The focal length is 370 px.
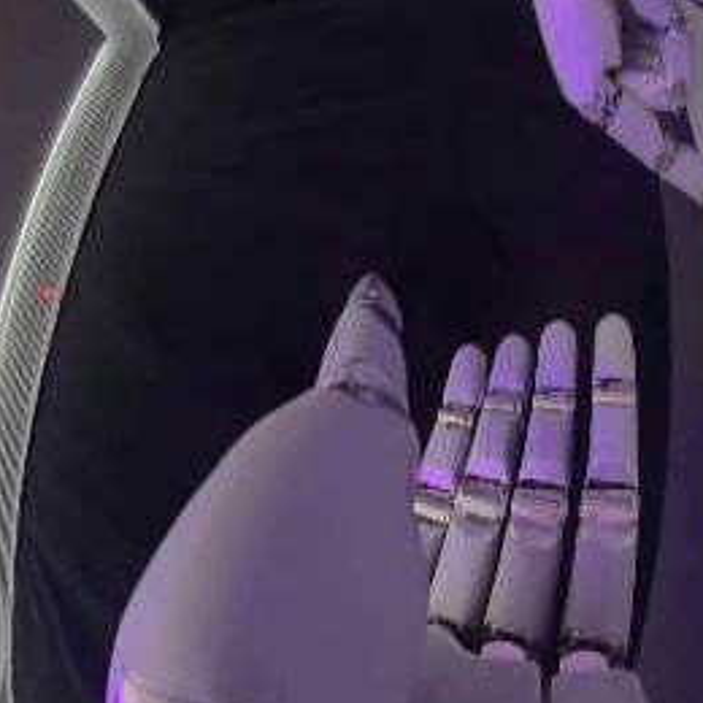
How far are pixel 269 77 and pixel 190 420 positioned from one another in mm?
823

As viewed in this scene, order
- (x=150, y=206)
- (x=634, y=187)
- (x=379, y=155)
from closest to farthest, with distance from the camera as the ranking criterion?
1. (x=634, y=187)
2. (x=379, y=155)
3. (x=150, y=206)

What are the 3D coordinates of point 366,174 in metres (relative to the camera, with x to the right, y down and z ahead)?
(0.032, -0.309, 0.771)

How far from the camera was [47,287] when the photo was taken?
1055 mm

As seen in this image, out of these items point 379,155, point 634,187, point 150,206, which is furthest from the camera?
point 150,206

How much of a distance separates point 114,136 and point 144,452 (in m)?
1.097

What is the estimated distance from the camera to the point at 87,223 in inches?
44.63

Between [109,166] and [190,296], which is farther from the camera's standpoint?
[109,166]

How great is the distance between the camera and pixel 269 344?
73.0cm

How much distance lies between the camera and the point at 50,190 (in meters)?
1.053

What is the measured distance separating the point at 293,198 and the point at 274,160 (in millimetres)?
131

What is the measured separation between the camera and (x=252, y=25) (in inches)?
44.38

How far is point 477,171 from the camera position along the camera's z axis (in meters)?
0.693

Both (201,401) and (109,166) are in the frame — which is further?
(109,166)

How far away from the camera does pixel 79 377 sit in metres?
0.924

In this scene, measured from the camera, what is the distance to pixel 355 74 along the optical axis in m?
0.877

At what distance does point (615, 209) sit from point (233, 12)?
1.442m

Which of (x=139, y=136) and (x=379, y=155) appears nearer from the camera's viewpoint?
(x=379, y=155)

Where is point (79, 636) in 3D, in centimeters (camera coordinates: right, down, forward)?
(-74.4, 59.4, 69.5)

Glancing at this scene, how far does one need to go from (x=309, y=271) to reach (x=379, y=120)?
34.3 cm

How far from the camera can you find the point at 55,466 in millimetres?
878

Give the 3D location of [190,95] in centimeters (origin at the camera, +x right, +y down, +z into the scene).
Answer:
(-55.1, -72.8, 111.2)

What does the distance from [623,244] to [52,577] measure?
1.558 meters
